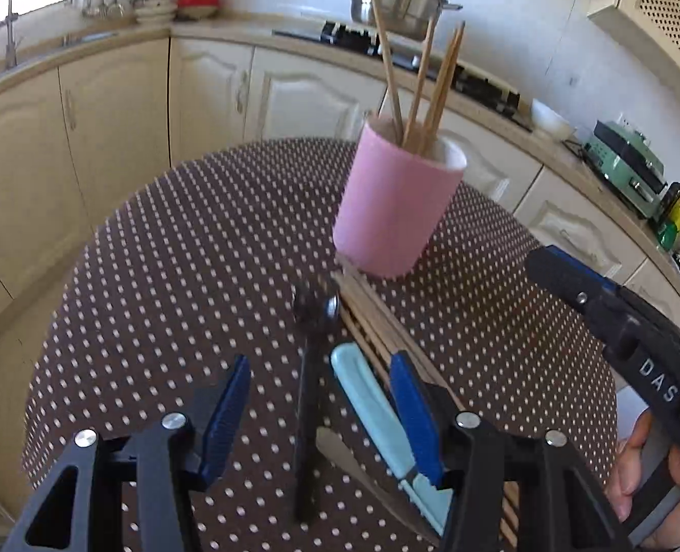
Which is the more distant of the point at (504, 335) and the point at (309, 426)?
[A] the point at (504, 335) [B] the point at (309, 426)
[A] the point at (504, 335)

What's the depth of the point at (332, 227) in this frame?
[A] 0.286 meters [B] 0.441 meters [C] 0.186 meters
[A] 0.286 meters

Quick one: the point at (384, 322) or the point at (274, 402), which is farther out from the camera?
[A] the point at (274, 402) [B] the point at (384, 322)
[B] the point at (384, 322)

